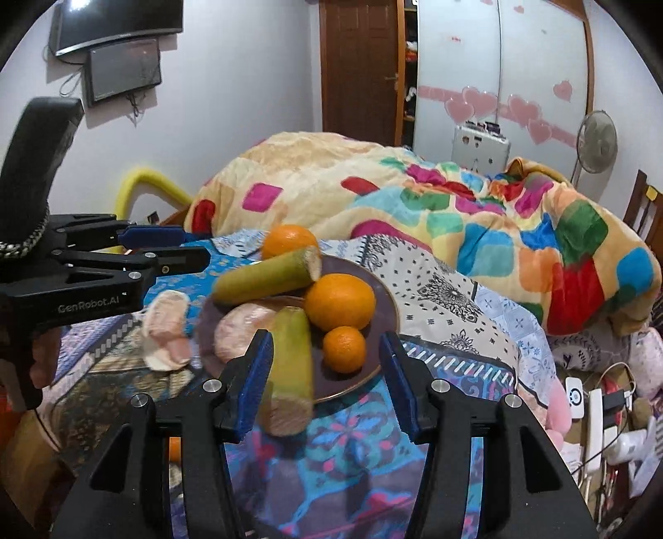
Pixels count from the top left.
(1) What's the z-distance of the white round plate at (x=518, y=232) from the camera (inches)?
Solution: I don't see a white round plate.
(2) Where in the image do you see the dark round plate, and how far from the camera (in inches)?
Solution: (x=385, y=306), 9.6 inches
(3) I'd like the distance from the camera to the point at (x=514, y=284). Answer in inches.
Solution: 14.2 inches
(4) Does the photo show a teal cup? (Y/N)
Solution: N
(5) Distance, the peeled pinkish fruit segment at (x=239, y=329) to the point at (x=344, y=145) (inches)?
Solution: 31.6 inches
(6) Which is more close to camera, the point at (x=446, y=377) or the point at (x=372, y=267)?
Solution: The point at (x=446, y=377)
